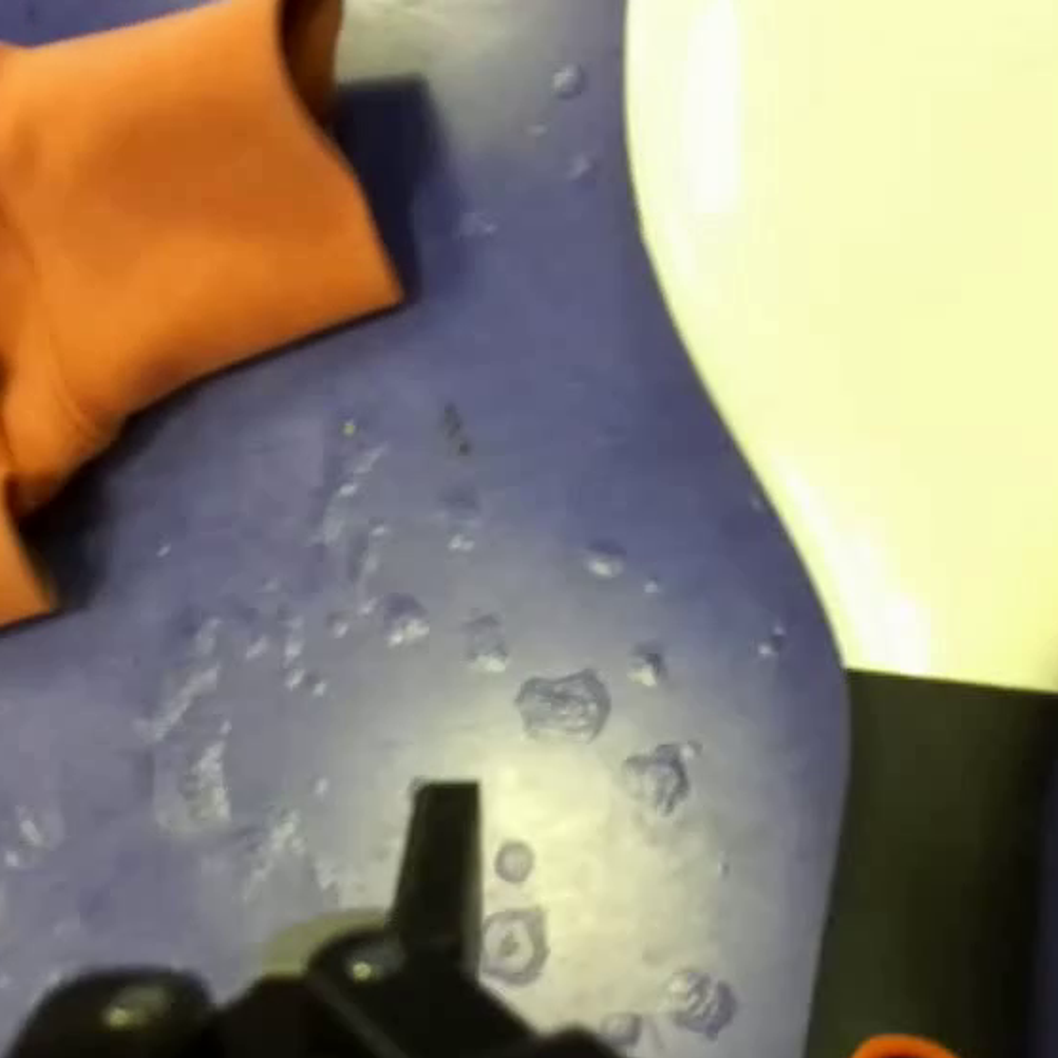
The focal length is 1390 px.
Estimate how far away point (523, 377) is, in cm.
28.8
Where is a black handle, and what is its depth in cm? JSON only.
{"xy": [954, 743], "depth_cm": 23.1}
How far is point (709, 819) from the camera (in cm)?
26.7
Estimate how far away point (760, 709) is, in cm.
26.6
